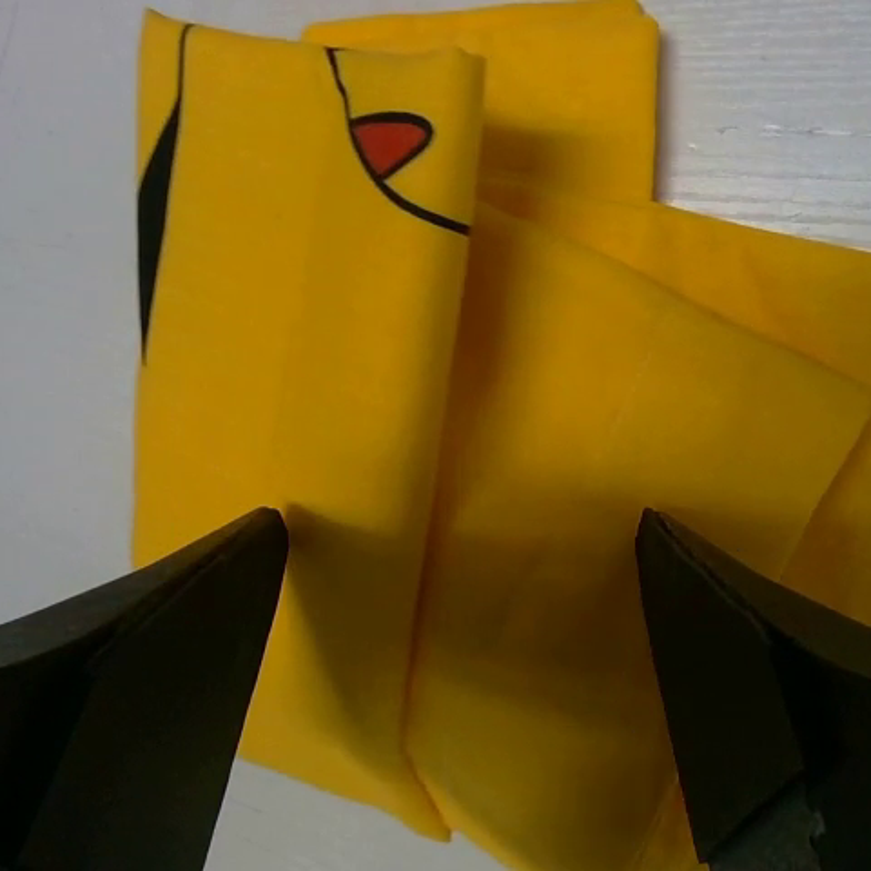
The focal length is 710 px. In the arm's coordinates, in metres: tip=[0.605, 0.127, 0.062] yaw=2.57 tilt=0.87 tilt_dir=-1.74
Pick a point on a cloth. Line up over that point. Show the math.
Cloth: at (459, 403)
Where the gripper would land: (460, 525)
Error right in the picture ≈ 0.000 m
Error up in the picture ≈ 0.025 m
Picture right, in the arm's axes = (cos(yaw), sin(yaw)) = (cos(2.57), sin(2.57)) = (-0.841, 0.541)
Picture up, in the arm's axes = (-sin(yaw), cos(yaw)) = (-0.541, -0.841)
Move = error right × picture right + error up × picture up = 0.000 × (-0.841, 0.541) + 0.025 × (-0.541, -0.841) = (-0.014, -0.021) m
Target = tip + move = (0.605, 0.127) + (-0.014, -0.021) = (0.591, 0.106) m
Length of the move = √((-0.014)² + (-0.021)²) = 0.025 m
Lined up to begin with (within 0.02 m)? 0.025 ≥ 0.02, so no
